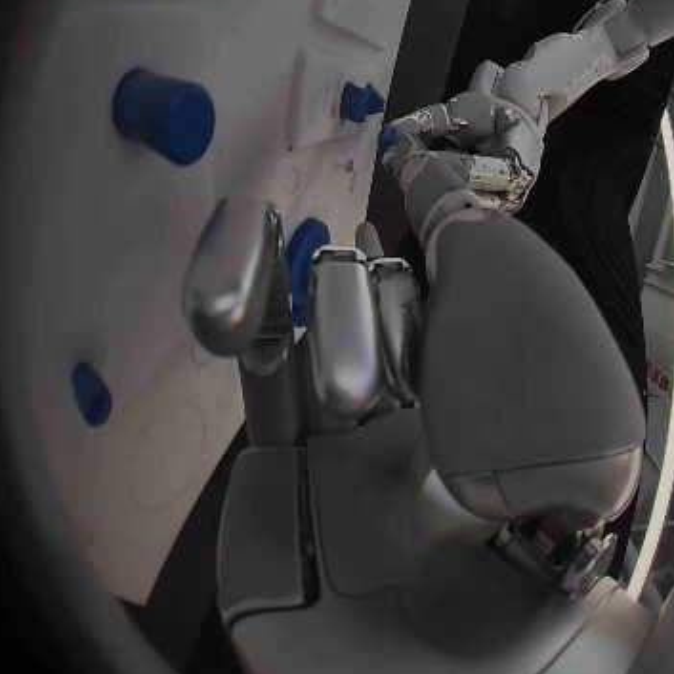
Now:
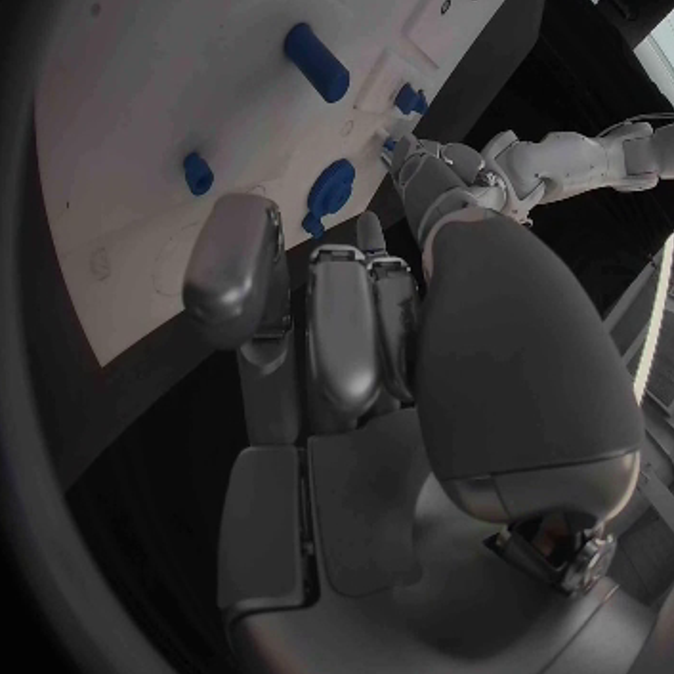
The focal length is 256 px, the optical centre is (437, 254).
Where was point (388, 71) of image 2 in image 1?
[314, 78]
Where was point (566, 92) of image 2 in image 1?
[516, 23]
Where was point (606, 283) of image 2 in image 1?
[619, 185]
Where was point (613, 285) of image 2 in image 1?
[627, 184]
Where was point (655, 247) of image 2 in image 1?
[655, 127]
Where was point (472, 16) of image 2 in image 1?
out of view
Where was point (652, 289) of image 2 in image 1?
[662, 169]
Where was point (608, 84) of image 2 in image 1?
out of view
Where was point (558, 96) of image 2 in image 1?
[510, 31]
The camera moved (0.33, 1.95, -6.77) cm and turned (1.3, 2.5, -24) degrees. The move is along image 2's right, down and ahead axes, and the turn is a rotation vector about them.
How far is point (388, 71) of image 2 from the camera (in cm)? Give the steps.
Match in image 1: (314, 78)
Lens distortion: too large to triangulate
Depth ≈ 20.0 cm
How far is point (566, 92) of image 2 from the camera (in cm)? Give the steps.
Match in image 1: (516, 23)
Lens distortion: too large to triangulate
Depth ≈ 113.0 cm
